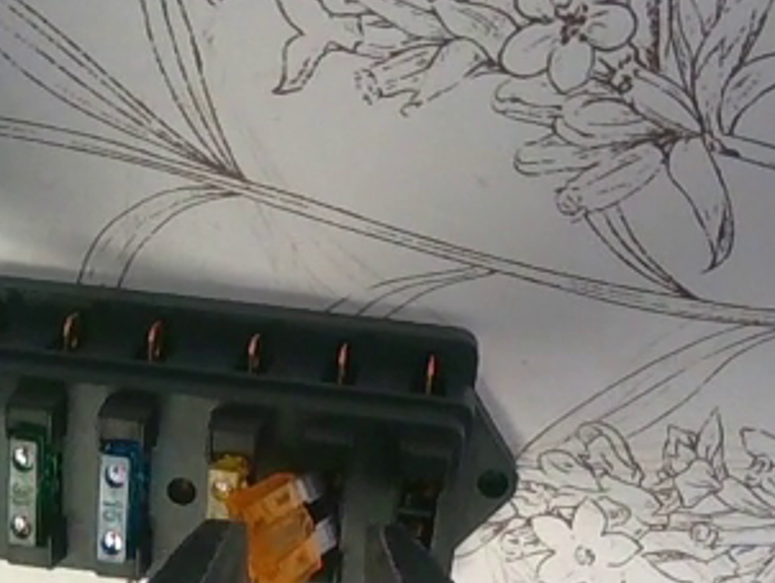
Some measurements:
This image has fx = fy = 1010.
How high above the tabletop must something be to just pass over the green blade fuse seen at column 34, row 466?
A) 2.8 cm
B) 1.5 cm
A
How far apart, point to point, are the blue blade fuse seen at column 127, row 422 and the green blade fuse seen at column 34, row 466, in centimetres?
1.8 cm
